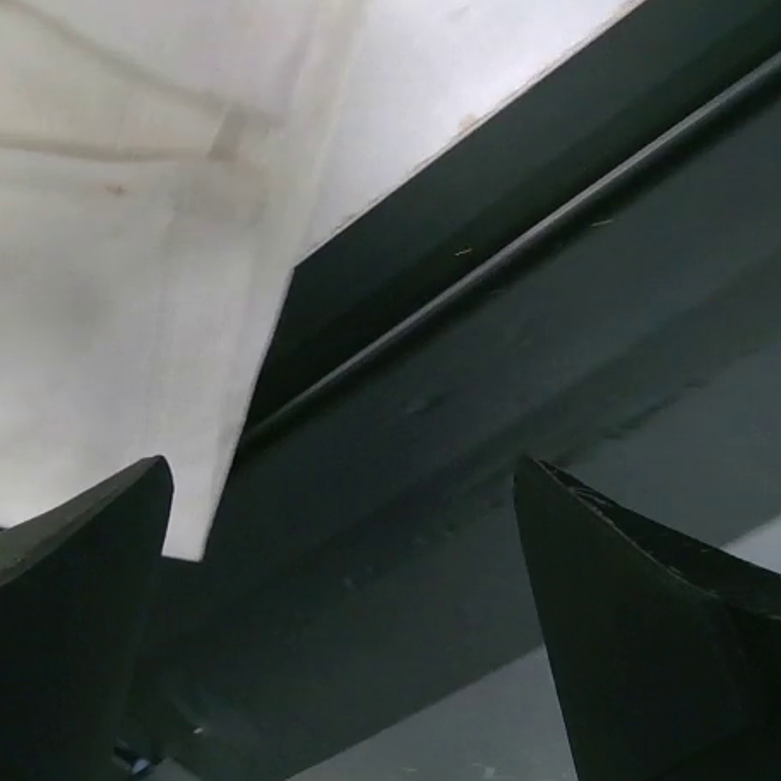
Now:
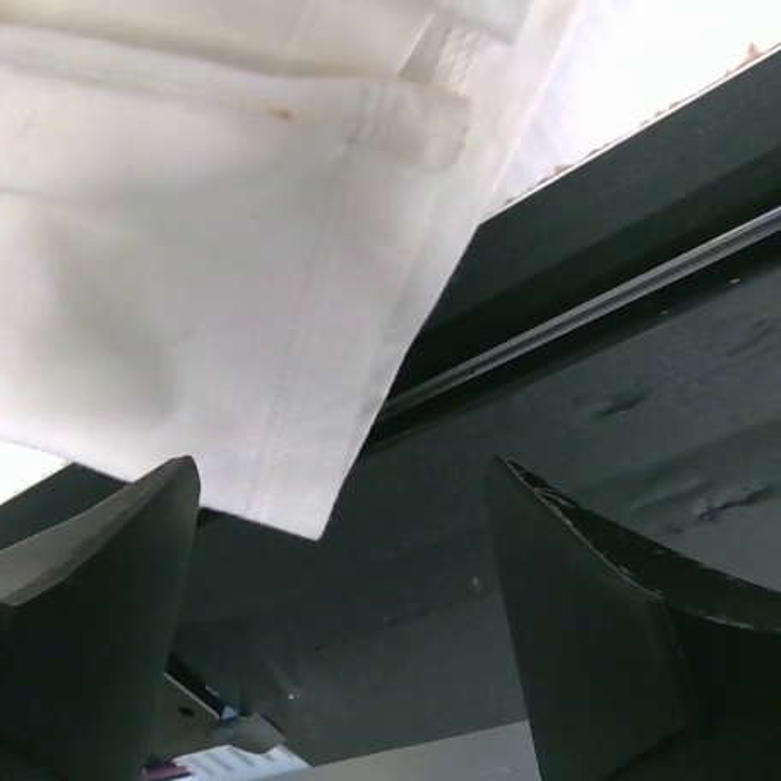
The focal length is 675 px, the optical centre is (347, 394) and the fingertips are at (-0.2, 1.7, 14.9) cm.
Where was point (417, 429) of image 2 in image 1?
[273, 447]
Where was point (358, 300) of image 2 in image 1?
[204, 339]
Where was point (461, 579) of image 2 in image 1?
[335, 582]
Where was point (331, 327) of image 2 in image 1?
[185, 365]
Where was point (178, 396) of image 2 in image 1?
[54, 441]
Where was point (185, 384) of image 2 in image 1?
[59, 429]
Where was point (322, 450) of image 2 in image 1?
[190, 474]
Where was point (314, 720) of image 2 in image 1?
[224, 753]
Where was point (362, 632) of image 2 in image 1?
[256, 651]
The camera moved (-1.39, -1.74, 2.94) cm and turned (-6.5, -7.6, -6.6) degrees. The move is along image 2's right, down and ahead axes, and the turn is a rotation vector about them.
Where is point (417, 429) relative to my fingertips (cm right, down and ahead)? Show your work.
Same point in image 1: (273, 447)
Lens distortion: small
Without the rotation = (273, 447) rotated by (6.5, 7.6, 6.6) degrees = (362, 367)
Disparity in y = 367 - 429 = -62 px
Pixels from centre = 367 - 394 = -27 px
Depth = (focal length * move down - pixels from centre * move ahead) / disparity = (675 * (-1.74) - (-27) * 2.94) / (-62) = (-1174.5 - (-79.38)) / (-62) = -1095.12 / (-62) = 17.7 cm
Right of the camera = (x - centre x) * depth / focal length = (417 - 347) * 17.7 / 675 = 1.8 cm
Down from the camera = (y - centre y) * depth / focal length = (429 - 394) * 17.7 / 675 = 0.9 cm
Offset = (right, down, depth) - fingertips = (1.8, 0.9, 17.7) - (-0.2, 1.7, 14.9) = (2.0, -0.8, 2.8) cm
Between the fingers? no
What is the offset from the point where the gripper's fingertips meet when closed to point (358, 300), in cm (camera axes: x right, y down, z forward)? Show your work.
Same point in image 1: (204, 339)
Lens distortion: small
Without the rotation = (204, 339) rotated by (6.5, 7.6, 6.6) degrees = (305, 252)
Disparity in x = 305 - 358 = -53 px
Pixels from centre = 305 - 347 = -42 px
Depth = (focal length * move right - pixels from centre * move ahead) / disparity = (675 * (-1.39) - (-42) * 2.94) / (-53) = (-938.25 - (-123.48)) / (-53) = -814.77 / (-53) = 15.4 cm
Right of the camera = (x - centre x) * depth / focal length = (358 - 347) * 15.4 / 675 = 0.3 cm
Down from the camera = (y - centre y) * depth / focal length = (300 - 394) * 15.4 / 675 = -2.1 cm
Offset = (right, down, depth) - fingertips = (0.3, -2.1, 15.4) - (-0.2, 1.7, 14.9) = (0.5, -3.8, 0.5) cm
Between the fingers? no
